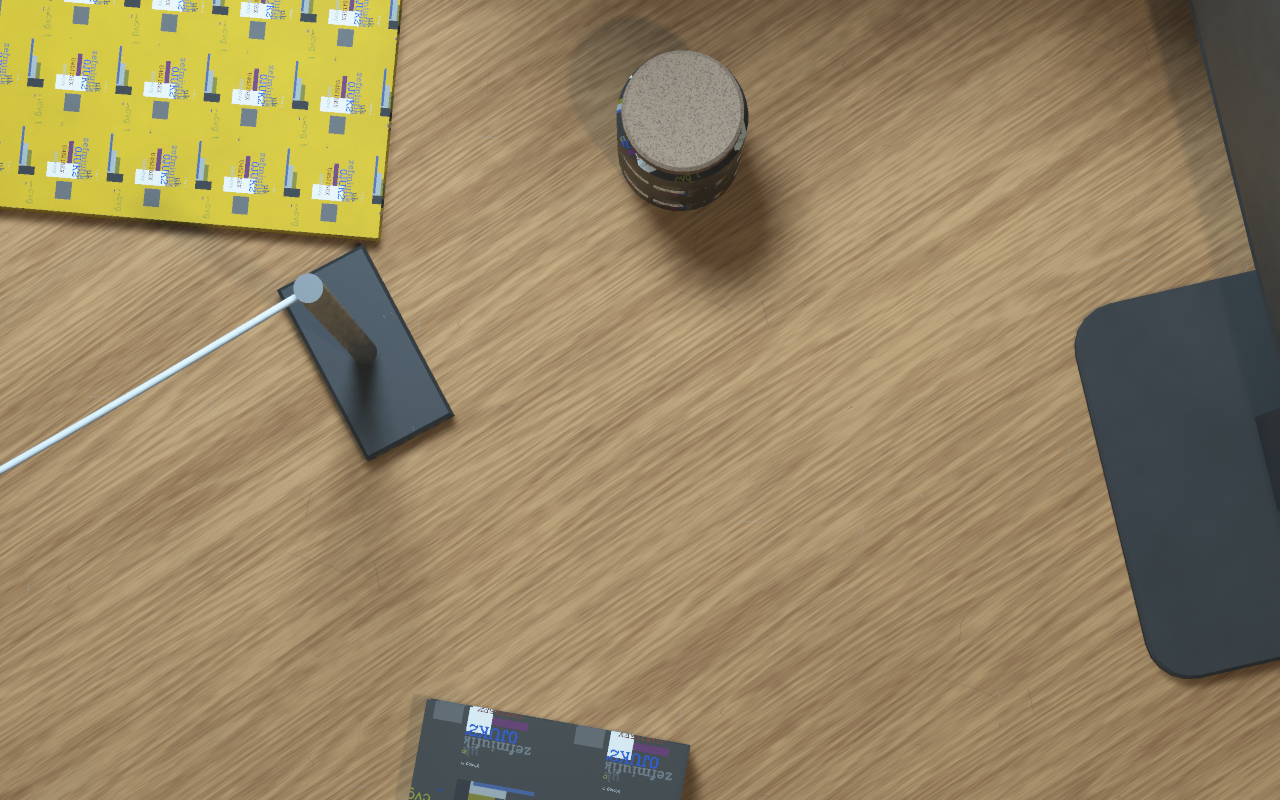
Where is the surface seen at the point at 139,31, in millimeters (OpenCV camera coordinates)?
(-288, -212, 1822)

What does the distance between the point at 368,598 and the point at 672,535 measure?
0.583 feet

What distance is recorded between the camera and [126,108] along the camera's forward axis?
1818 mm

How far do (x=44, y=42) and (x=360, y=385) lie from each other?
27.0cm

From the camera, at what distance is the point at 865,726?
1805 mm

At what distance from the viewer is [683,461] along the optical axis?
1817 mm

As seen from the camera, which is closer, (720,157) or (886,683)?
(720,157)

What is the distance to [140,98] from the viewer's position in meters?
1.82

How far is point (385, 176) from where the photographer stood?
6.003ft

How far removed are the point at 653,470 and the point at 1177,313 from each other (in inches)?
12.35

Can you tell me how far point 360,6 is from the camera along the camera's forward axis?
1.82 m

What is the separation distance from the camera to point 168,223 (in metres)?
1.83

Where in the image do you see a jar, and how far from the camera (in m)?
(681, 130), 1.694 m

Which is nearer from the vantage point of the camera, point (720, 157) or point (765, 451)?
point (720, 157)

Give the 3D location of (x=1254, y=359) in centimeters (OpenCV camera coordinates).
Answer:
(35.2, -2.3, 181.2)

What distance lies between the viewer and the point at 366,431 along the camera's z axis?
5.918 ft

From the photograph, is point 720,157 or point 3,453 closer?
point 720,157

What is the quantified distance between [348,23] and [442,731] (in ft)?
1.34
